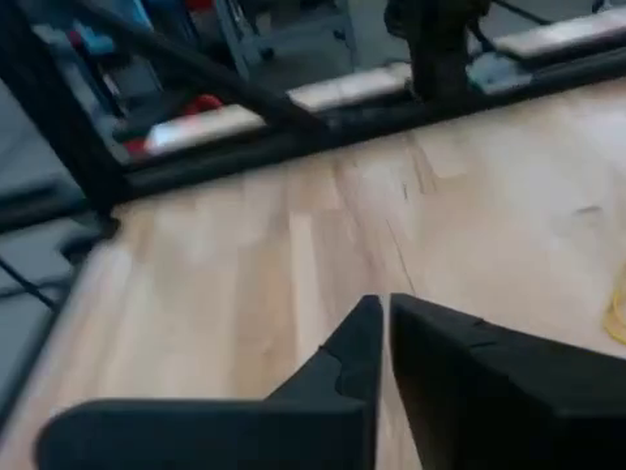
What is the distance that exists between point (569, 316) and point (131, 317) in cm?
29.1

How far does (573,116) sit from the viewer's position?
370 millimetres

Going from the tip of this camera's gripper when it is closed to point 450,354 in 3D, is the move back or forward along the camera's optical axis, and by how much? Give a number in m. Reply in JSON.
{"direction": "back", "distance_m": 0.037}

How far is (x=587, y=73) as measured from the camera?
0.404m

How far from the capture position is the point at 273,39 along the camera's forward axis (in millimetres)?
2551

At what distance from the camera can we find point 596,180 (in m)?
0.299

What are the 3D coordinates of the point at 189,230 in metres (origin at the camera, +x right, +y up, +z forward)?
(-0.109, 0.004, 0.388)

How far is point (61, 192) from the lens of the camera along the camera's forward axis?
0.455 m

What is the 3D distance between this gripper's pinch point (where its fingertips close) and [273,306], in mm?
190

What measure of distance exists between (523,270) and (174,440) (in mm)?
262

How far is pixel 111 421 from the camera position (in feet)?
0.123

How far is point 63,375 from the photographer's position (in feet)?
0.958

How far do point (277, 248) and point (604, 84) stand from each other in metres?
0.364

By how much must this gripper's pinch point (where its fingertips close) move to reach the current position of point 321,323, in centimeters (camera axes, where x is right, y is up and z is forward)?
(-1.3, -3.6, 15.9)

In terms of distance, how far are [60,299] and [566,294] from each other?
37.4 cm

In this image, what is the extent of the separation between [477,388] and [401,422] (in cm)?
16.3

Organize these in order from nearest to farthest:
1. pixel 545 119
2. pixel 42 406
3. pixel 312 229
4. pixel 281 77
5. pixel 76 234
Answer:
pixel 42 406 → pixel 312 229 → pixel 545 119 → pixel 76 234 → pixel 281 77

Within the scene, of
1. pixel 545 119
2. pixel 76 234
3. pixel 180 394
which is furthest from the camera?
pixel 76 234

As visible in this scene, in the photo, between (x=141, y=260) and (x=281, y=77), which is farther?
(x=281, y=77)

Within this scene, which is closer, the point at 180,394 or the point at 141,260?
the point at 180,394

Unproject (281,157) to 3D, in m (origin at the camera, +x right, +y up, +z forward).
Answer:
(-0.031, 0.079, 0.434)

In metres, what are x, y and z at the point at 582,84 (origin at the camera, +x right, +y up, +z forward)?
(0.273, 0.153, 0.406)

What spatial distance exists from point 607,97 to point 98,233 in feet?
1.631

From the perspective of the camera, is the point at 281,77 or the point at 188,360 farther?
the point at 281,77

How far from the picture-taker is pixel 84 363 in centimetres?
29.5

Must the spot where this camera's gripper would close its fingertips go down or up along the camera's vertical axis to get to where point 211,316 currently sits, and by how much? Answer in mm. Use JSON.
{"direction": "down", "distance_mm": 37}

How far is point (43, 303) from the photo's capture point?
14.17 inches
